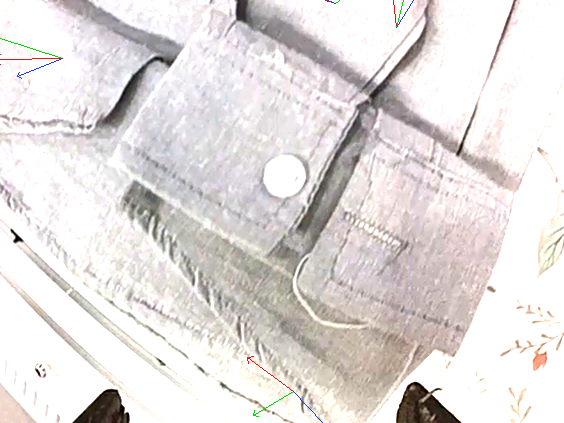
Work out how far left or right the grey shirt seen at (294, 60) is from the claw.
10 millimetres to the right
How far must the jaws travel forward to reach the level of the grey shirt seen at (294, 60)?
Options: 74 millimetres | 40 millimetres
74 millimetres
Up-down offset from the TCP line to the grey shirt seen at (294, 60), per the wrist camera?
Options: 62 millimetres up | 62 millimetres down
62 millimetres up
